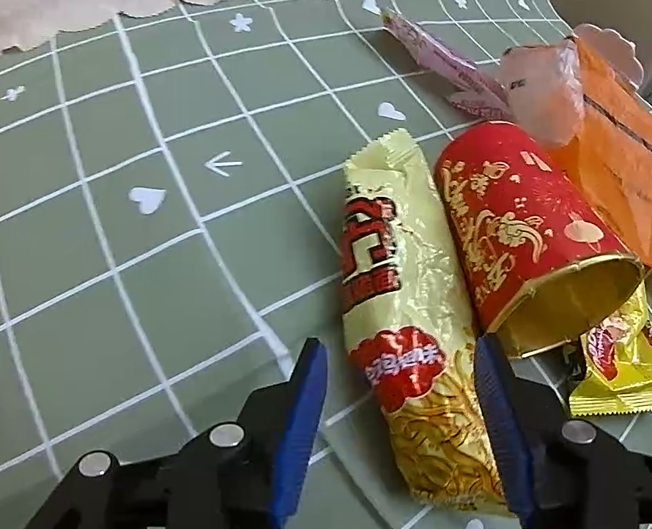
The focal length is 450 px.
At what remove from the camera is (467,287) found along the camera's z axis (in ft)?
0.52

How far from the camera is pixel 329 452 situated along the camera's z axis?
14.8 cm

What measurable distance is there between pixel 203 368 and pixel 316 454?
0.05 m

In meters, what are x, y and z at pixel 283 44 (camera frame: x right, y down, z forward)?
(-0.028, -0.126, 0.239)

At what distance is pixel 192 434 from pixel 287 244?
84mm

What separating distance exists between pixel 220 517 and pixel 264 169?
15.8 centimetres

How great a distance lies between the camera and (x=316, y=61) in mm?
239

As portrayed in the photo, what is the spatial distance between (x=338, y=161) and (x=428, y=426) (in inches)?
5.02

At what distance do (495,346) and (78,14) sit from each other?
27.4 centimetres

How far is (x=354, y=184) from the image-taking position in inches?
6.57

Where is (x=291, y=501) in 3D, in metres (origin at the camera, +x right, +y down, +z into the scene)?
(-0.008, 0.044, 0.076)

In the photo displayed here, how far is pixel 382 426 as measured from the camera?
155 mm

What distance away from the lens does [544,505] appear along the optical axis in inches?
2.35

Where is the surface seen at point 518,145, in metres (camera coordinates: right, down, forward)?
(0.077, -0.049, 0.166)

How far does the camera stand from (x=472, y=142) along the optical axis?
174 mm

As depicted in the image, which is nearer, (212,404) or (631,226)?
(212,404)

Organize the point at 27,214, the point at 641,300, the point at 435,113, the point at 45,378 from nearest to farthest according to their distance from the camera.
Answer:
the point at 45,378 < the point at 27,214 < the point at 641,300 < the point at 435,113

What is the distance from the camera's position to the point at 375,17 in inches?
10.86

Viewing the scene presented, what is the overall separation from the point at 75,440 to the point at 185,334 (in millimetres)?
57

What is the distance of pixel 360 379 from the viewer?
16.2 cm

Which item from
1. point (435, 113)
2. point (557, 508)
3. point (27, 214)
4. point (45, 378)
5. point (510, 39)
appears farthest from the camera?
point (510, 39)

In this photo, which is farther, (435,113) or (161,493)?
(435,113)

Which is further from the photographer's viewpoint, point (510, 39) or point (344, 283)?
point (510, 39)
